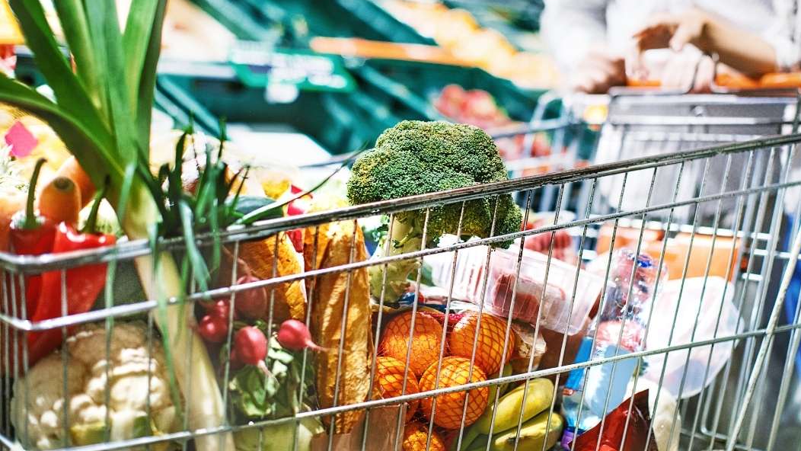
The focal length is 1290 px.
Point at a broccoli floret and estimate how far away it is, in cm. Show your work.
Location: (426, 174)
Edges: (371, 287), (484, 132)
Span in pixels = sqrt((484 - 371)^2 + (287 - 132)^2) = 192 px
Physical span: about 20.2 cm
Depth = focal length * physical span / span in pixels = 1290 * 20.2 / 192 = 135.7 cm
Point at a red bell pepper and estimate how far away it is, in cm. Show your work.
Location: (74, 283)
Edges: (33, 363), (99, 196)
Span in pixels = sqrt((99 - 33)^2 + (363 - 196)^2) = 180 px
Physical span: about 16.4 cm
Depth = focal length * physical span / span in pixels = 1290 * 16.4 / 180 = 117.5 cm
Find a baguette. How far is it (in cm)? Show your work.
Location: (342, 327)
Edges: (342, 433), (343, 222)
Span in pixels = sqrt((343 - 342)^2 + (433 - 222)^2) = 211 px
Physical span: about 20.9 cm
Depth = focal length * physical span / span in pixels = 1290 * 20.9 / 211 = 127.8 cm
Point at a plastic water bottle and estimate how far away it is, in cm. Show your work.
Location: (609, 342)
Edges: (569, 448), (644, 254)
Span in pixels = sqrt((644 - 569)^2 + (448 - 254)^2) = 208 px
Physical span: about 24.8 cm
Depth = focal length * physical span / span in pixels = 1290 * 24.8 / 208 = 153.8 cm
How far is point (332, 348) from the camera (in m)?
1.286
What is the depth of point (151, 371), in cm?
121.4
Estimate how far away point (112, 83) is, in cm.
121.0
